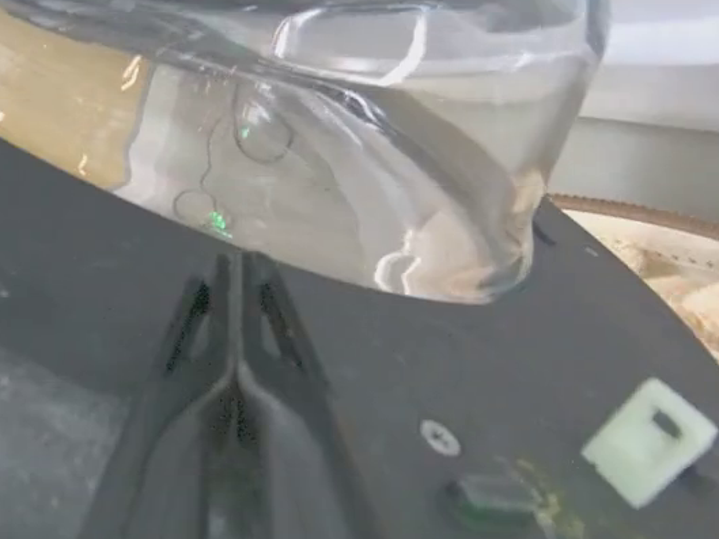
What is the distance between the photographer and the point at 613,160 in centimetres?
61.8

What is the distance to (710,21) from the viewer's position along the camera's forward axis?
0.335 m

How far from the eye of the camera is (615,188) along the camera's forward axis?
616mm

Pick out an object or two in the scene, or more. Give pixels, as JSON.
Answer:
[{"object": "glass bowl", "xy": [197, 50]}, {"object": "white latch", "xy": [647, 440]}]

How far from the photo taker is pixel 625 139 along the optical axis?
613 millimetres
